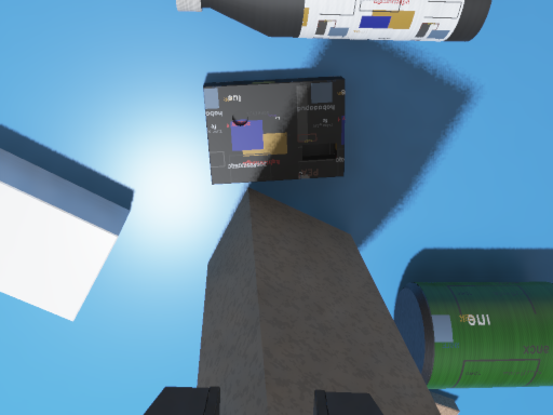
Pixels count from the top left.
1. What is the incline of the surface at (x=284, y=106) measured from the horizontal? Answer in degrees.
0
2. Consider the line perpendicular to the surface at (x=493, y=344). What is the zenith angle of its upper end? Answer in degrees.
25
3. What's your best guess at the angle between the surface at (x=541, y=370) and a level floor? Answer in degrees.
5
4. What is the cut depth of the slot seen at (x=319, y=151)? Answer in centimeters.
1
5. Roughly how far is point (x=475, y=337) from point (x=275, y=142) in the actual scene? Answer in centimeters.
18
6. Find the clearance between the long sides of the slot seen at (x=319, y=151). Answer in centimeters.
1
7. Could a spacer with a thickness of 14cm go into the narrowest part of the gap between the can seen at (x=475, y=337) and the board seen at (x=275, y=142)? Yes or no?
no
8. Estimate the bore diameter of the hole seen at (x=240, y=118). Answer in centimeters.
1
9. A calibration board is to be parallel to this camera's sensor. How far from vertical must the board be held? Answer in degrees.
68
